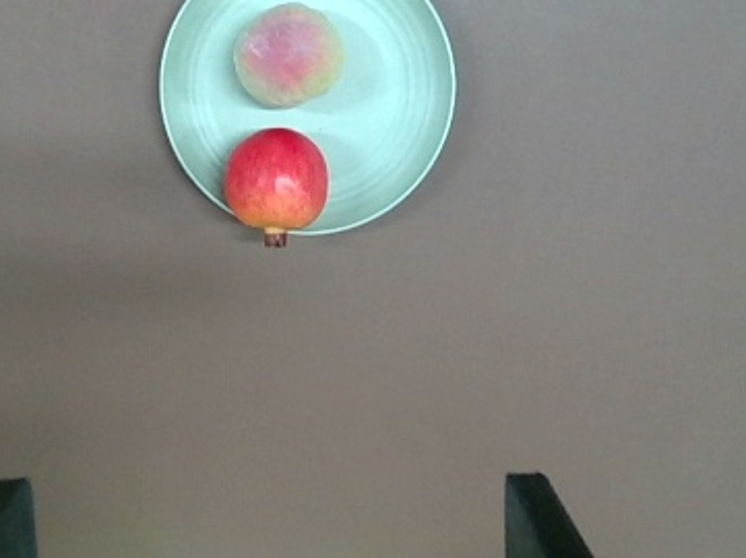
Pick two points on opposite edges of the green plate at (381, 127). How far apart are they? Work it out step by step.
Physical size ≈ 22.4 cm
Edges: (168, 37), (446, 129)
Apparent size = √((446 − 168)² + (129 − 37)²) = 293 px
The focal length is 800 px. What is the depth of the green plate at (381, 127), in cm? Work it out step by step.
Distance from the camera = focal length × physical size / apparent size = 800 × 22.4 / 293 = 61.2 cm
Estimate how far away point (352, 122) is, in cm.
63.1
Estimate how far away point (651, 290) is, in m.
0.676
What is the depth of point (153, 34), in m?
0.616
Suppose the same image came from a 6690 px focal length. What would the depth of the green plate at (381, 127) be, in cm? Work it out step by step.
Distance from the camera = focal length × physical size / apparent size = 6690 × 22.4 / 293 = 511.5 cm
